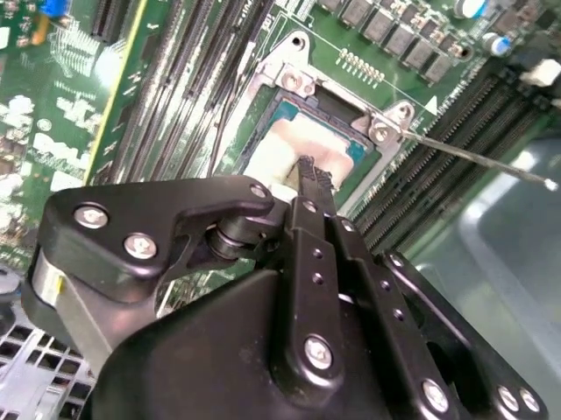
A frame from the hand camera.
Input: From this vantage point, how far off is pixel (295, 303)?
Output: about 2.8 in
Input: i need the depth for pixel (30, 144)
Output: about 6.4 in
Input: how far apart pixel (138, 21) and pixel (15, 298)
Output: about 7.2 in
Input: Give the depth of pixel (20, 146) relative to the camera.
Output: about 6.4 in
